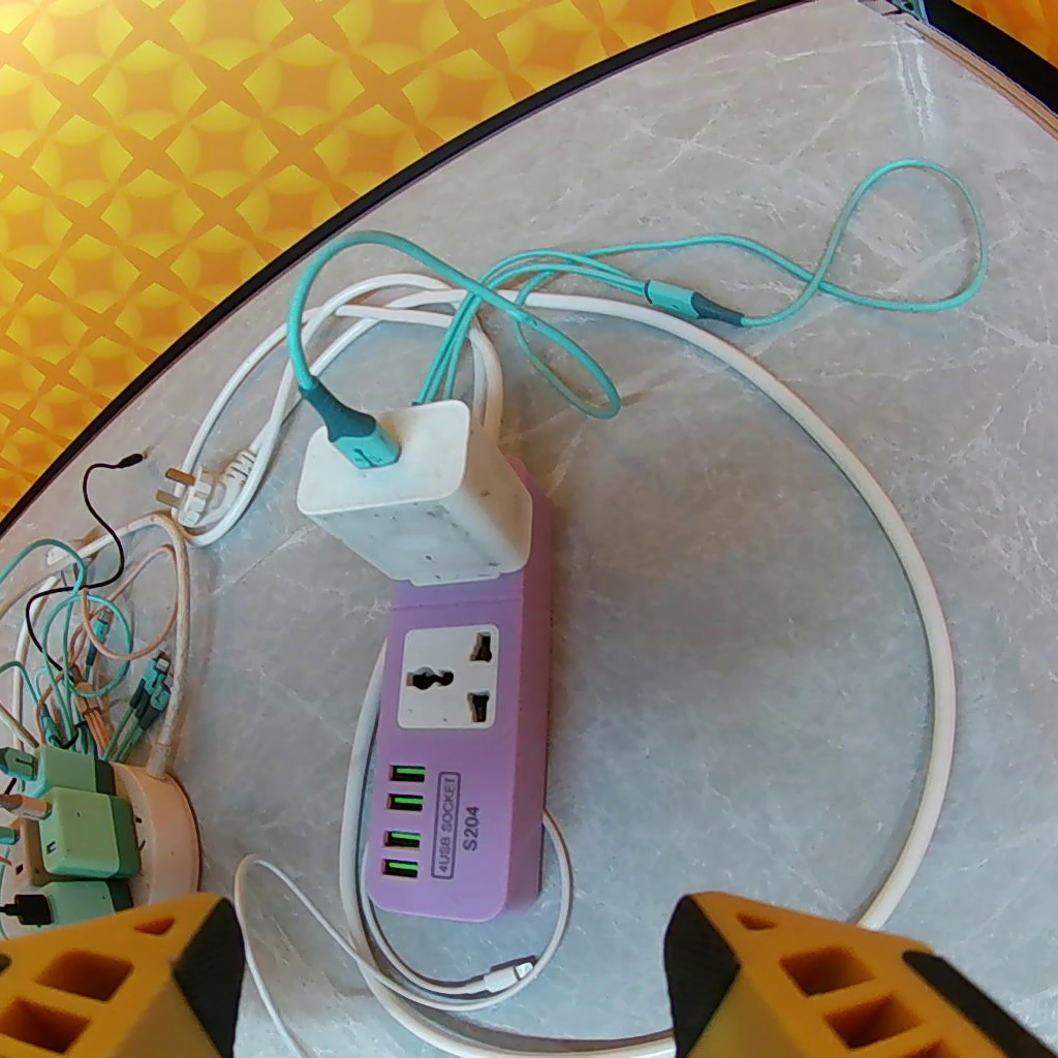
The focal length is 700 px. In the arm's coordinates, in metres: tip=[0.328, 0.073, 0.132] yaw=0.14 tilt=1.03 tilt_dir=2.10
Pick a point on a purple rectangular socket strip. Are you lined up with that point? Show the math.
Purple rectangular socket strip: pixel (472, 786)
Where the gripper would land, going straight down: (666, 877)
Error right in the picture ≈ -0.050 m
Error up in the picture ≈ 0.033 m
Picture right, in the arm's axes = (cos(yaw), sin(yaw)) = (cos(0.14), sin(0.14)) = (0.990, 0.140)
Picture up, in the arm's axes = (-sin(yaw), cos(yaw)) = (-0.140, 0.990)
Move = error right × picture right + error up × picture up = -0.050 × (0.990, 0.140) + 0.033 × (-0.140, 0.990) = (-0.054, 0.026) m
Target = tip + move = (0.328, 0.073) + (-0.054, 0.026) = (0.274, 0.099) m
Length of the move = √((-0.054)² + 0.026²) = 0.060 m
Lined up (within 0.02 m)? 0.060 ≥ 0.02, so no
